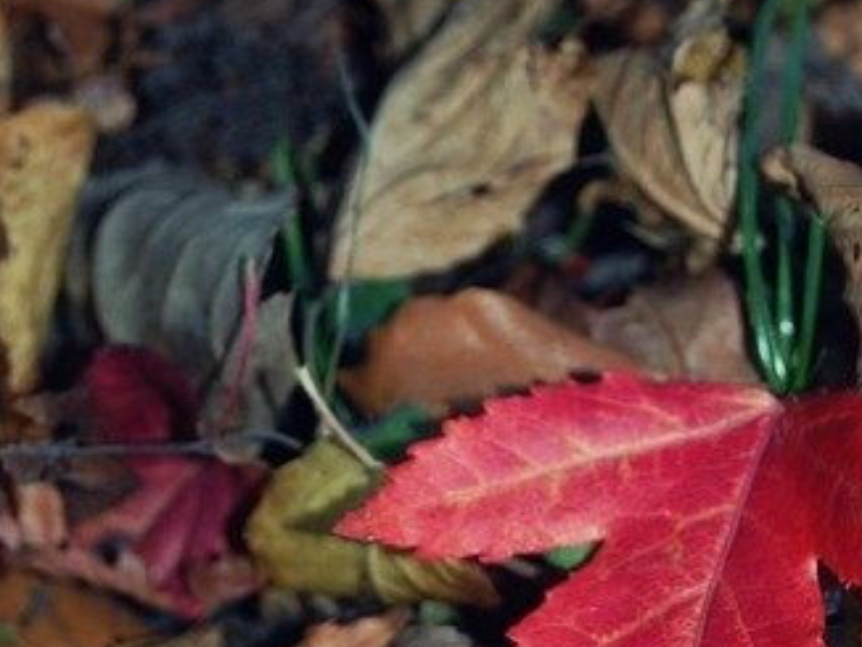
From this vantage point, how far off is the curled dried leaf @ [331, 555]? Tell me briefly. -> Around 9.5in.
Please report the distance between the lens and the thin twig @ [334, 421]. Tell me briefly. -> About 9.3in from the camera.
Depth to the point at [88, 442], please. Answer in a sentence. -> The depth is 10.1in.
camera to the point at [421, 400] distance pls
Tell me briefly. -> 9.9in or so.
